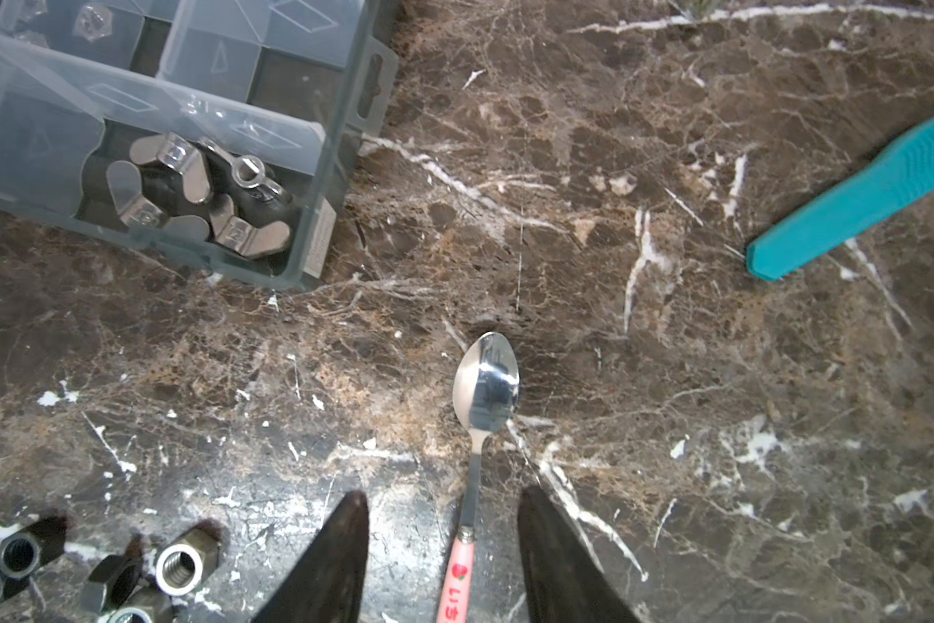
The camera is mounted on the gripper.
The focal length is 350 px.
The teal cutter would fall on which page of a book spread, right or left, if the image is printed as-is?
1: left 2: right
2
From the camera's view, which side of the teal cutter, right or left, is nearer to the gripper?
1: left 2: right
1
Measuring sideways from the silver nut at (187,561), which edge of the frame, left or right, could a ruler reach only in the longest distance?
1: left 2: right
2
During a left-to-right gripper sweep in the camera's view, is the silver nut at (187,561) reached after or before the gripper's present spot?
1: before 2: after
1
